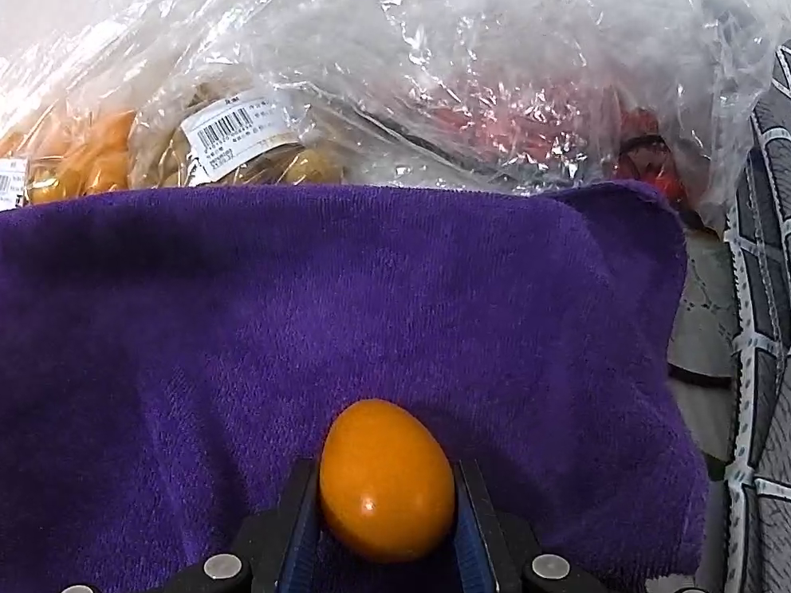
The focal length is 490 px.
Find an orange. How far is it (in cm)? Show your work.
Location: (387, 491)
Opposite edges: (319, 481), (453, 481)
Size in pixels = 453 - 319 = 134 px
Physical size ≈ 3.0 cm
Depth = focal length · physical size / size in pixels = 490 · 3.0 / 134 = 11.0 cm
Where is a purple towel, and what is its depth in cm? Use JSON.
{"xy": [170, 343], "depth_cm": 16.1}
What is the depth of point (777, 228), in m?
0.126
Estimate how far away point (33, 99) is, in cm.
21.8
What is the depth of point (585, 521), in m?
0.092
